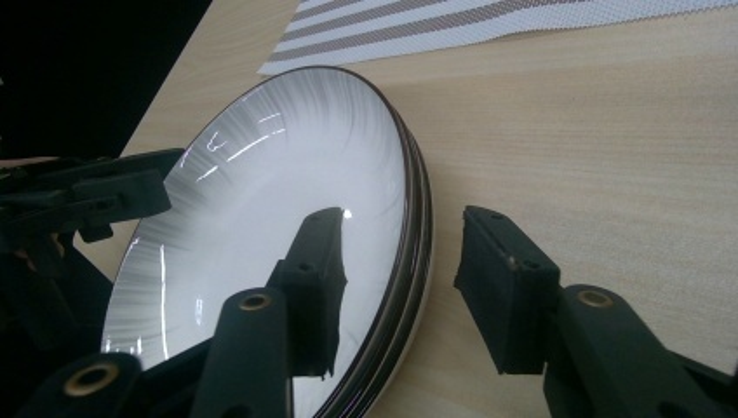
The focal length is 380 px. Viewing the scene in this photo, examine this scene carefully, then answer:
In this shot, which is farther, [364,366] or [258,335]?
[364,366]

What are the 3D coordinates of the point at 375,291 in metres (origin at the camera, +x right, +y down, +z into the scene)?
(0.003, 0.035, 0.161)

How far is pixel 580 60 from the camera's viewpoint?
0.522ft

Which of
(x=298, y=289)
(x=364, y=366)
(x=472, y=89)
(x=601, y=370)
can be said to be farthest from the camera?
(x=472, y=89)

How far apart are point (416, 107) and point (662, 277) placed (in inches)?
5.30

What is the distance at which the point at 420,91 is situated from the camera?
0.684 ft

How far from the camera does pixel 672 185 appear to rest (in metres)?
0.122

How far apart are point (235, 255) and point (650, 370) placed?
210 millimetres

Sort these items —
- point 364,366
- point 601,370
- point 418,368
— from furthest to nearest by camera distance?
point 418,368 → point 364,366 → point 601,370

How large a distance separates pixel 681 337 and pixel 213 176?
9.12 inches

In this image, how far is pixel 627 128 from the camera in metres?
0.137

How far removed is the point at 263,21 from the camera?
0.383m

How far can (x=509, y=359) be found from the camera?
7.2 centimetres

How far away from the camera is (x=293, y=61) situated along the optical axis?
0.309 m

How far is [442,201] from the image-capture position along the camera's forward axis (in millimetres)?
171

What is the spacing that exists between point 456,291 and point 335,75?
12.1cm

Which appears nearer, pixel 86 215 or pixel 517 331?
pixel 517 331

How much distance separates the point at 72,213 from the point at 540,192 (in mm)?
234

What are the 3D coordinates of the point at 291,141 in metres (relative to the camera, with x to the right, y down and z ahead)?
(-0.045, -0.039, 0.221)

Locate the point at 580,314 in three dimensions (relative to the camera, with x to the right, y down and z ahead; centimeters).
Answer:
(3.5, 1.7, 6.2)

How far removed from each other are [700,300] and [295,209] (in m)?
0.174

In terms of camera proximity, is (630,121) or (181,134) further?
(181,134)

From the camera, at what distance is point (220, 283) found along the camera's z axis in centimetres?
22.1
